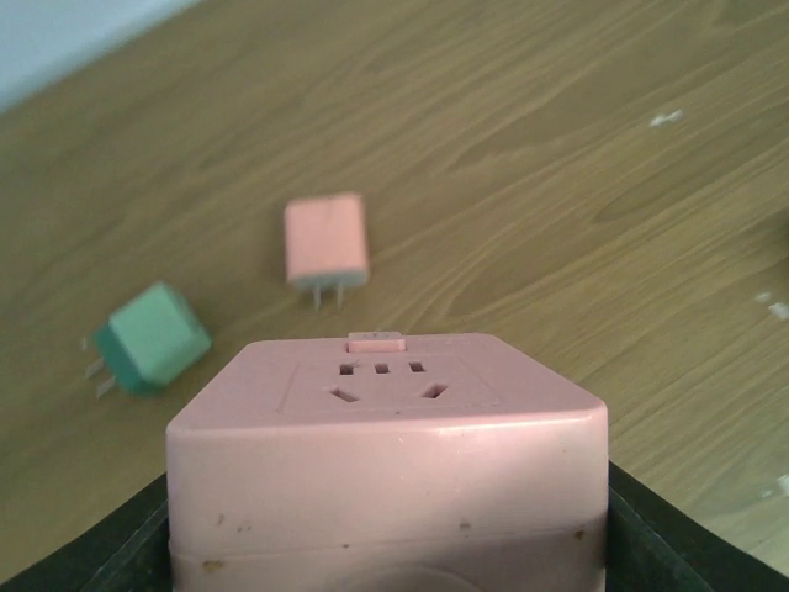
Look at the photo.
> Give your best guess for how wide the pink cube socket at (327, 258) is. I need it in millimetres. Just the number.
42
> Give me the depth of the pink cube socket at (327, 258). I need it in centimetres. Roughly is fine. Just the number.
25
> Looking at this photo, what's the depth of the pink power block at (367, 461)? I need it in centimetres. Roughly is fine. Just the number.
6
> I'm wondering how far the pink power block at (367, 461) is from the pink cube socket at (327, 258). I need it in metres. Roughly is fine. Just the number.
0.19
